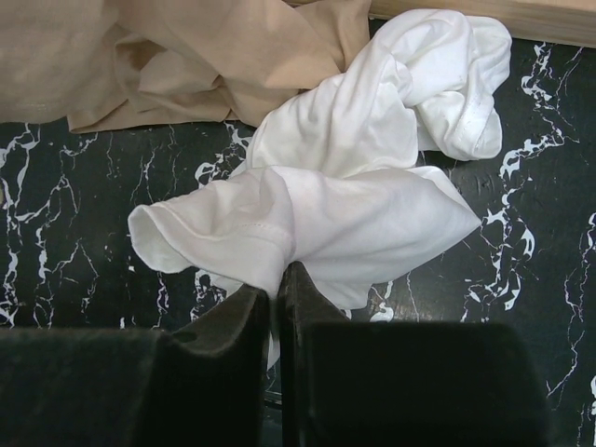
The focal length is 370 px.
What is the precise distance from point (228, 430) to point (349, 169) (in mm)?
237

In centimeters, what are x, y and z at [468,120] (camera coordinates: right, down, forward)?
(13.1, -8.2, 28.0)

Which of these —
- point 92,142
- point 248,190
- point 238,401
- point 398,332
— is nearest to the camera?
point 398,332

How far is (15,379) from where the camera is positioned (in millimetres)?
31

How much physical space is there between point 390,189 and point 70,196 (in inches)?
13.29

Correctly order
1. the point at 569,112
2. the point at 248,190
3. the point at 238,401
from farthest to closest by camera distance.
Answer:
the point at 569,112, the point at 248,190, the point at 238,401

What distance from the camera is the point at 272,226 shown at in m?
0.131

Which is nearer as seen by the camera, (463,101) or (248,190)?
(248,190)

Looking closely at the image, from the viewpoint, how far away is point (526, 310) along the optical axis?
343 millimetres

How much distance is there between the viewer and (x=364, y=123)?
270 mm

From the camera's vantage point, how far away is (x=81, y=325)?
0.379 m

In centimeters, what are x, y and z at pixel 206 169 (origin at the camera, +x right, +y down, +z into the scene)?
(-9.1, -5.6, 35.9)

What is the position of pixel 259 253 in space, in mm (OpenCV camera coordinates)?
(-14, 9, 126)

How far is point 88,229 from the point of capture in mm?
372

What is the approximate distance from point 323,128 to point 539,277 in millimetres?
247

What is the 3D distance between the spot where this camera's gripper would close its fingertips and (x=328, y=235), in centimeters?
2.8

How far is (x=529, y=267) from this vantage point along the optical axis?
1.116 ft

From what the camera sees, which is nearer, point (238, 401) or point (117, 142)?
point (238, 401)

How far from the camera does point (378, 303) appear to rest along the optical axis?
1.159 feet

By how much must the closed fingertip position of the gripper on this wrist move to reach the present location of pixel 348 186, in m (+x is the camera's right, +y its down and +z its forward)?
(0.032, -0.036, 0.028)

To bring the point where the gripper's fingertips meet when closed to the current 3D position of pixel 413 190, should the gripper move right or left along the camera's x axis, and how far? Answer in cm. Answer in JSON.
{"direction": "right", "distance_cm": 6.7}

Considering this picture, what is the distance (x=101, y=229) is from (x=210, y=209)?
27.2 cm

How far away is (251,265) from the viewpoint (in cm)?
12.4

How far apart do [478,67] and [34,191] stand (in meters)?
0.438

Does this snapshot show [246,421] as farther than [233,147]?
No

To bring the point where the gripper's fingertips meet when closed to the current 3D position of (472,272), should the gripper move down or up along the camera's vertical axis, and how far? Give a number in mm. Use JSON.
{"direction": "down", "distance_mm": 26}

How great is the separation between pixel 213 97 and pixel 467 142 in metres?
0.219
